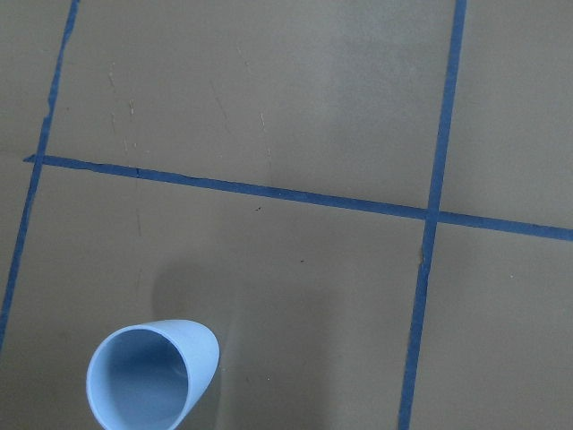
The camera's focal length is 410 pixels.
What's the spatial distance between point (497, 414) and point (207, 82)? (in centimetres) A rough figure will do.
approximately 40 centimetres
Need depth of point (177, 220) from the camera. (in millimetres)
approximately 402 millimetres
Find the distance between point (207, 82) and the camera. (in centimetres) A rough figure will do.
approximately 41 centimetres
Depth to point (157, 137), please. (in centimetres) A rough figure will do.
approximately 41 centimetres
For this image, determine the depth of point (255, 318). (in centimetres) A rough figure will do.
approximately 38 centimetres
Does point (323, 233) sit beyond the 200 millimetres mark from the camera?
yes
